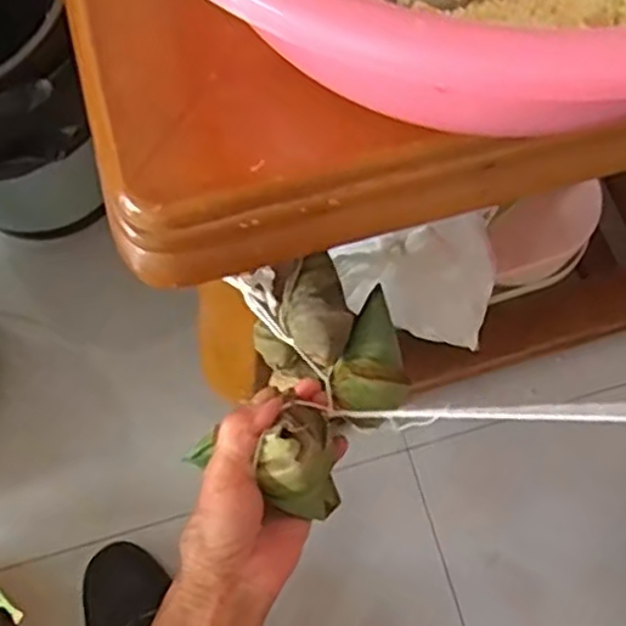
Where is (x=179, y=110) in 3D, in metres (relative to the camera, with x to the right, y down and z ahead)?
(-0.060, -0.092, 0.357)

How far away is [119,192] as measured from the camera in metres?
0.353

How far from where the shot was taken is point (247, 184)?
341mm

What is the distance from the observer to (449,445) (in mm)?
696

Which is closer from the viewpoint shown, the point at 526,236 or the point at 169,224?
the point at 169,224

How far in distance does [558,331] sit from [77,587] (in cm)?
48.4

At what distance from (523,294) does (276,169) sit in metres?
0.407

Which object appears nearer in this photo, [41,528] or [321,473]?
[321,473]

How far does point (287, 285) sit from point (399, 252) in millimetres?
172

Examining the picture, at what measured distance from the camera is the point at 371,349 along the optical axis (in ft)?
1.436

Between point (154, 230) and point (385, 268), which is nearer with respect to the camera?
point (154, 230)

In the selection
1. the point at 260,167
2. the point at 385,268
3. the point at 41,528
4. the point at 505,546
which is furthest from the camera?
the point at 41,528

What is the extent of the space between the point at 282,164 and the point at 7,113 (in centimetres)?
36.3

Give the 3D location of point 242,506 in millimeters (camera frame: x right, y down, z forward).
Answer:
(-36, 98, 392)

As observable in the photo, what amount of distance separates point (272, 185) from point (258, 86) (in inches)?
1.89

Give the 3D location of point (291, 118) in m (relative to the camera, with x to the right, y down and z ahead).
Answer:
(-0.009, -0.086, 0.344)

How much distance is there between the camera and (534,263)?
25.03 inches

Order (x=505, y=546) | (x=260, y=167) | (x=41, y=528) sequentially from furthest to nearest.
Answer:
(x=41, y=528)
(x=505, y=546)
(x=260, y=167)

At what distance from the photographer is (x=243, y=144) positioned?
348 mm

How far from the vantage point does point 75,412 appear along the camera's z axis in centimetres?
82.1

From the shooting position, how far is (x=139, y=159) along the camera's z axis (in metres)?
0.352

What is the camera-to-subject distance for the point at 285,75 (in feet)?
1.140

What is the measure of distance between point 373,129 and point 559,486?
46.0 centimetres
